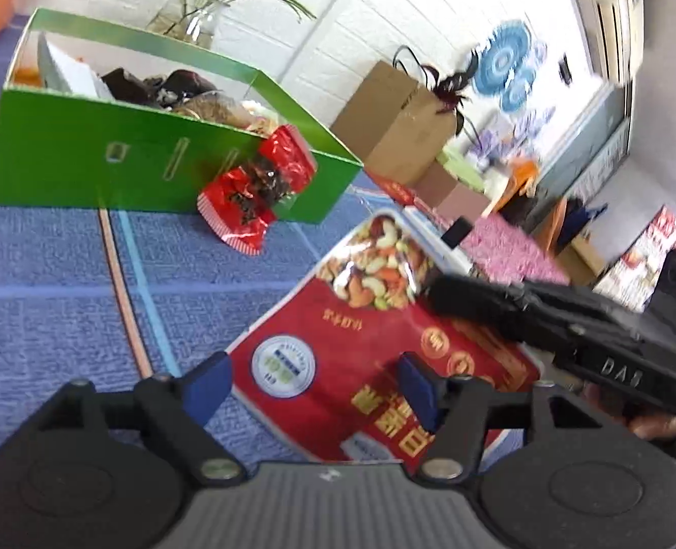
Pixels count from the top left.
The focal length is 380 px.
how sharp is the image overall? Soft and somewhat blurry.
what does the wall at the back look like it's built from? It looks like white-painted brick or block.
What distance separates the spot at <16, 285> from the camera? 12.4cm
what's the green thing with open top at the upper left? It's a green box with various items inside.
